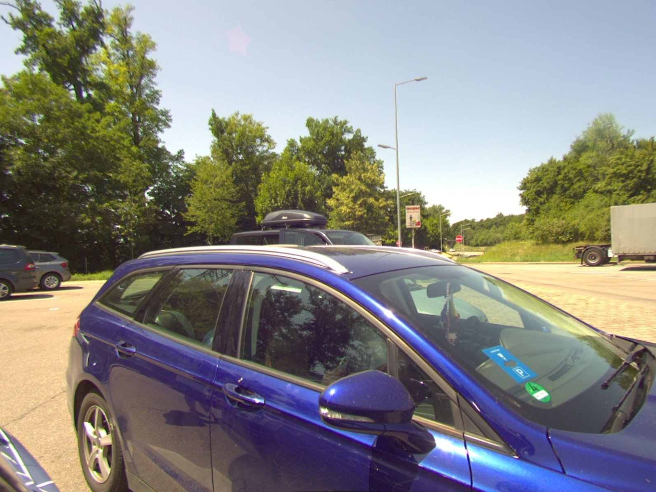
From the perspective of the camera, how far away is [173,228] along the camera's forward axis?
38.0m

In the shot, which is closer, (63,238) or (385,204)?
(385,204)

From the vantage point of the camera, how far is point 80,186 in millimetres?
26775

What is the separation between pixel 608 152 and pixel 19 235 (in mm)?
51921

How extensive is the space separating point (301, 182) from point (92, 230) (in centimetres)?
1628

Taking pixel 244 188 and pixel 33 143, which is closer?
pixel 33 143

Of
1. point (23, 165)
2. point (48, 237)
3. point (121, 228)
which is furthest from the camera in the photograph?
point (121, 228)

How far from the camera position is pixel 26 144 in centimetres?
2539

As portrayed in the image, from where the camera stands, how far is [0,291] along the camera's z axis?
12884mm

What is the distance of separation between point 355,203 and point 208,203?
13320 mm

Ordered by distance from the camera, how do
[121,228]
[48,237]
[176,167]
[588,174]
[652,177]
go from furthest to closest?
[588,174], [176,167], [652,177], [121,228], [48,237]

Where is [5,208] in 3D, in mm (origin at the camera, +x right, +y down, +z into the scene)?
(-19078, -2183, 24660)

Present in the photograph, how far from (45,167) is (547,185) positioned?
46335 mm

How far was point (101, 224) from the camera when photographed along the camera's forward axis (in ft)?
92.1

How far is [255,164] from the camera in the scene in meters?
50.9

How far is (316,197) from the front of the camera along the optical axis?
117 ft

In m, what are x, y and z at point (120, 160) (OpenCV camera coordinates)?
(-15.12, -6.04, 30.20)

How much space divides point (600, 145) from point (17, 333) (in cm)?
4997

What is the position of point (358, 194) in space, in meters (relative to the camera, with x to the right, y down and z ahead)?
(1.91, -3.08, 25.38)

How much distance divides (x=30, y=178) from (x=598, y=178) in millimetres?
51558

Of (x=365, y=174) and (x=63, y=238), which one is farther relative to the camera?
(x=63, y=238)

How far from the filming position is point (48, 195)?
26.0 m

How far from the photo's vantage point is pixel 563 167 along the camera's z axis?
153ft
